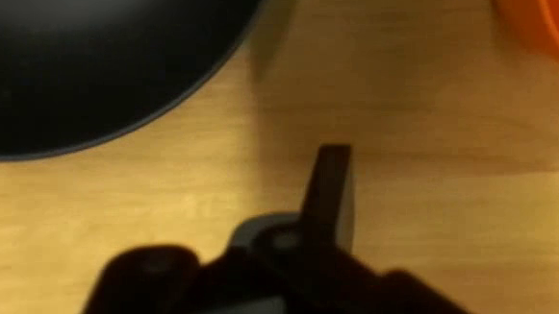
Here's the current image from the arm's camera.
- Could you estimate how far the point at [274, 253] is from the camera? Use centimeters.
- The point at [274, 253] sits about 11.5 centimeters away.
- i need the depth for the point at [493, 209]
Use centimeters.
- 29.8 centimeters or so.
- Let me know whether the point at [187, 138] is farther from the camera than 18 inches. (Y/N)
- N.
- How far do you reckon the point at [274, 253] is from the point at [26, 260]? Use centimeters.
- Somewhere around 21.8 centimeters.
